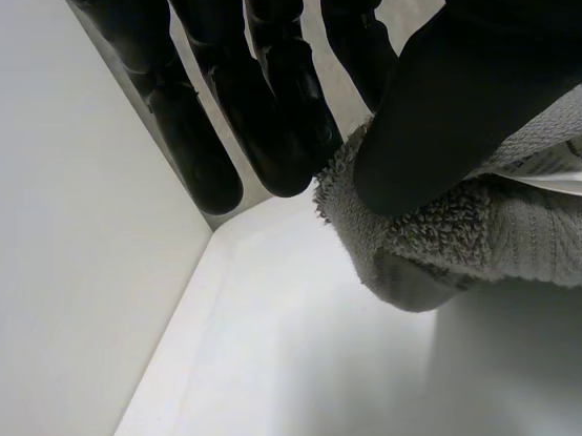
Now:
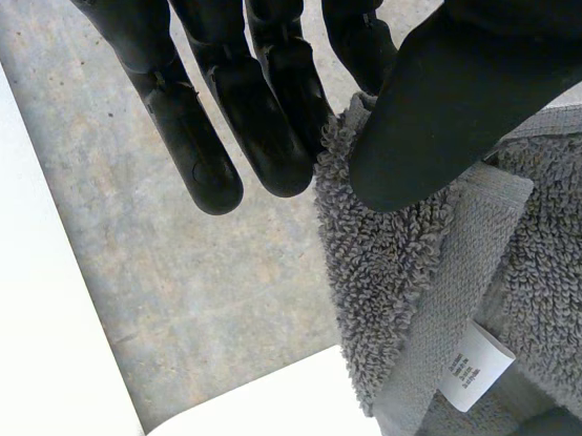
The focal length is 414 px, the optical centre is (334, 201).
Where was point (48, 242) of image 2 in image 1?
[93, 67]
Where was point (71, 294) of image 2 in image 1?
[126, 116]
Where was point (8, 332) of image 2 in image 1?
[93, 142]
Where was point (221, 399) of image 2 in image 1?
[272, 200]
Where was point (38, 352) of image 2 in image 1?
[119, 161]
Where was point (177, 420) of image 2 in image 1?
[238, 218]
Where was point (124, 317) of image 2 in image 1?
hidden
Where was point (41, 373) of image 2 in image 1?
[127, 177]
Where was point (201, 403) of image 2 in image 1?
[255, 205]
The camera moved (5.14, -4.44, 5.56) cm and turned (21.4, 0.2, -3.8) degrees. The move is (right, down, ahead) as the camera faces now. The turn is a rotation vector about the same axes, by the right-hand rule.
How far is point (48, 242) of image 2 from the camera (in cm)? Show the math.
In image 1: (93, 67)
Lens distortion: small
Without the rotation = (93, 67) rotated by (-21.4, -0.2, 3.8) degrees = (108, 211)
Parallax in x = 108 − 48 = 60 px
Pixels from centre = 108 − 334 = -226 px
Depth = (focal length × move right − pixels from centre × move ahead) / parallax = (414 × 5.14 − (-226) × 5.56) / 60 = (2127.96 − (-1256.56)) / 60 = 3384.52 / 60 = 56.4 cm
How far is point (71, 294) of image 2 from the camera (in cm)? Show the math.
In image 1: (126, 116)
Lens distortion: small
Without the rotation = (126, 116) rotated by (-21.4, -0.2, 3.8) degrees = (128, 259)
Parallax in x = 128 − 71 = 57 px
Pixels from centre = 128 − 334 = -206 px
Depth = (focal length × move right − pixels from centre × move ahead) / parallax = (414 × 5.14 − (-206) × 5.56) / 57 = (2127.96 − (-1145.36)) / 57 = 3273.32 / 57 = 57.4 cm
